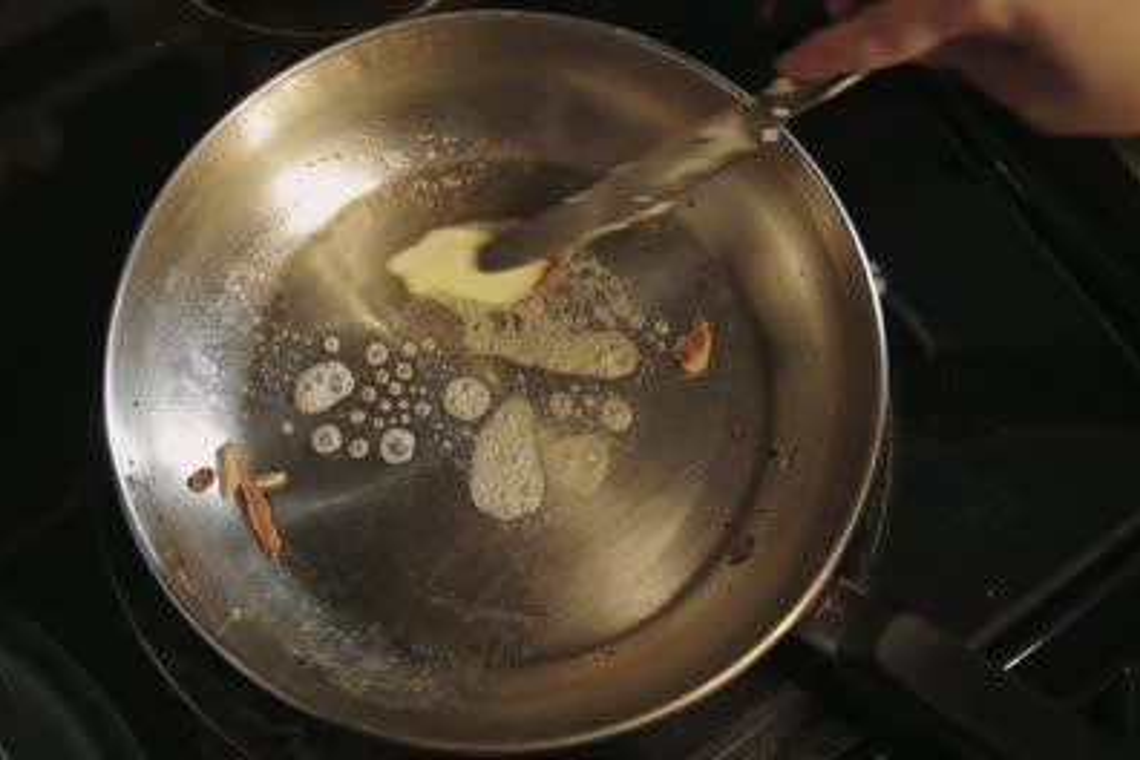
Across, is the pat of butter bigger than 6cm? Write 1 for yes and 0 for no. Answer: 0
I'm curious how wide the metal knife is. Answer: Approx. 2.0cm.
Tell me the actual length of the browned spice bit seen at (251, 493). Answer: Approx. 3.9cm.
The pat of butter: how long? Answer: Approx. 5.1cm.
